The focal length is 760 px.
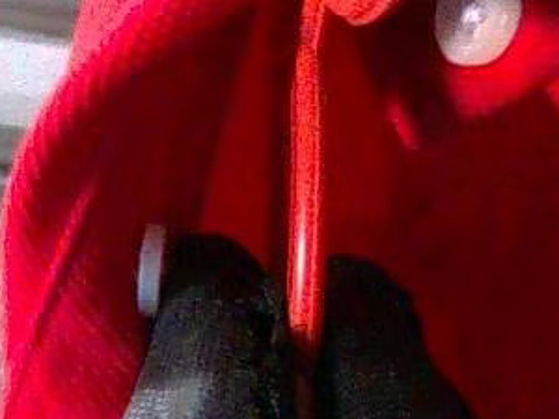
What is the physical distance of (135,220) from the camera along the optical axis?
0.086 m

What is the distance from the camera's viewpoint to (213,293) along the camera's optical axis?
0.246 ft

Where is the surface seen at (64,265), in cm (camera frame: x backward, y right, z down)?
(-8.2, -2.4, 0.6)

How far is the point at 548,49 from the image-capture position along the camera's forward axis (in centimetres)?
10.6

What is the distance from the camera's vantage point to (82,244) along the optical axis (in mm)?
82

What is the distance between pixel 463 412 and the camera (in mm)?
66

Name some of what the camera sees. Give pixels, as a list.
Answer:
- hanger [319,151]

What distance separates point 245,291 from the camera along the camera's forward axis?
0.248 feet

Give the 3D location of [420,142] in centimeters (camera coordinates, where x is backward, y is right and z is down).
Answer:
(-11.7, 2.1, -1.0)

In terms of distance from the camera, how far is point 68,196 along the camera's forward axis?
0.261 feet

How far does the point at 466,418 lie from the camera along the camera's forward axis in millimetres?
66
